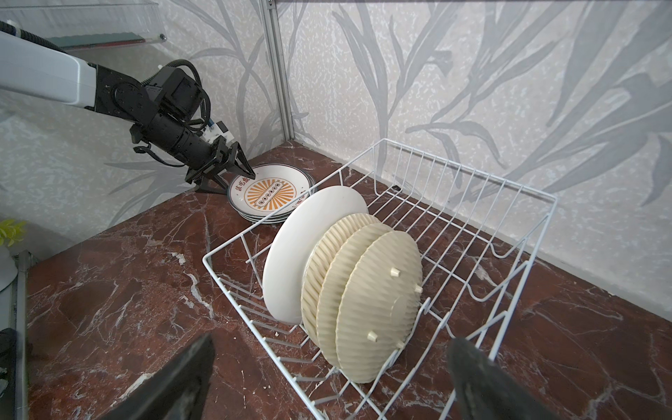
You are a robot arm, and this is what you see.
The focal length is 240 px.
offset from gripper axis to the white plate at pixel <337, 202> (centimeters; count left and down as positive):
[-0.9, 4.0]
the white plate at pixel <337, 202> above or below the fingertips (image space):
above
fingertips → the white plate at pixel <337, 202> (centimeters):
22.5
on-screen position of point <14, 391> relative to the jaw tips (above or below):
below
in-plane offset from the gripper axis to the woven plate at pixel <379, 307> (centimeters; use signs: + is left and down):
[-5.4, 11.6]
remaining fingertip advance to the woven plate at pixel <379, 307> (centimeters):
12.7
